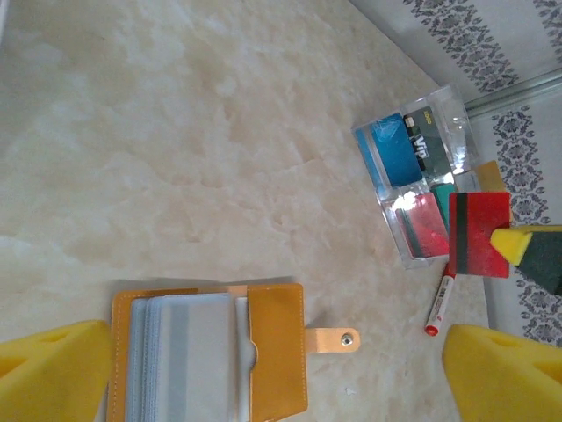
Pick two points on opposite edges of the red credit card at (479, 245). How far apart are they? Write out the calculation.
Physical size ≈ 8.4 cm
Edges: (479, 192), (479, 274)
Size in pixels = 274 − 192 = 82 px
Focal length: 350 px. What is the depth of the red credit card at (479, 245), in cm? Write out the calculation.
Depth = focal length × physical size / size in pixels = 350 × 8.4 / 82 = 35.9 cm
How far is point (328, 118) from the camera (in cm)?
39.1
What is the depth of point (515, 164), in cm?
71.4
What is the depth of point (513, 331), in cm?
66.4
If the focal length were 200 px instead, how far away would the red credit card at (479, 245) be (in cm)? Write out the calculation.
Depth = focal length × physical size / size in pixels = 200 × 8.4 / 82 = 20.5 cm
